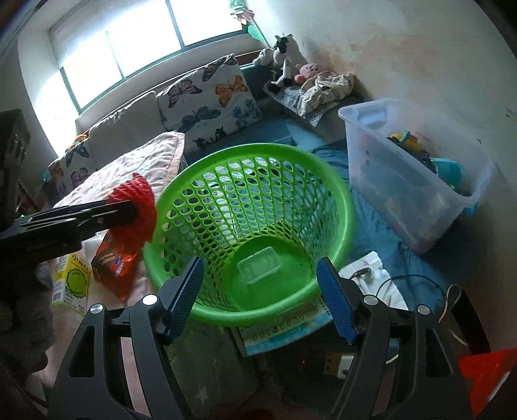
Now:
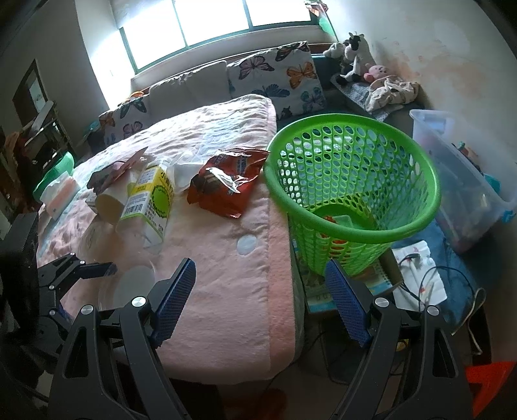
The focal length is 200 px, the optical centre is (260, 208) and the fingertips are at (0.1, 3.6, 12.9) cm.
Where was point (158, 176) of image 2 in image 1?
[70, 260]
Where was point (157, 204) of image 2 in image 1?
[74, 288]
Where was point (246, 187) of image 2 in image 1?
[128, 268]
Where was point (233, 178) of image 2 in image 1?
[121, 256]
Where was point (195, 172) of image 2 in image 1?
[94, 253]
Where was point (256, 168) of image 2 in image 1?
[137, 244]
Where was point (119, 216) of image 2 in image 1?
[50, 303]
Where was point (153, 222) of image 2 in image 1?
[73, 305]
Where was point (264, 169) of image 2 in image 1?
[144, 244]
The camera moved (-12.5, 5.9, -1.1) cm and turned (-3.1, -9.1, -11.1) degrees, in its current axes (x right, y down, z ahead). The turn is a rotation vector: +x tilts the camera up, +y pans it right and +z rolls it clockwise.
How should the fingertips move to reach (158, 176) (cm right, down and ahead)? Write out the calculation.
Match in image 1: (70, 260)
Lens distortion: too large to triangulate
Estimated depth ≈ 24.9 cm
Right of the camera ≈ -14.2 cm
Down from the camera ≈ -4.4 cm
From the fingertips = (right, down, depth) − fingertips = (-14.2, -4.4, 24.9) − (0.1, 3.6, 12.9) = (-14.3, -8.0, 12.0) cm
Would closing now pinch that exact spot? no
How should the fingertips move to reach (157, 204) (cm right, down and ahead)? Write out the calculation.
Match in image 1: (74, 288)
Lens distortion: too large to triangulate
Estimated depth ≈ 23.2 cm
Right of the camera ≈ -13.2 cm
Down from the camera ≈ -0.4 cm
From the fingertips = (right, down, depth) − fingertips = (-13.2, -0.4, 23.2) − (0.1, 3.6, 12.9) = (-13.3, -4.0, 10.3) cm
Would closing now pinch that exact spot? no
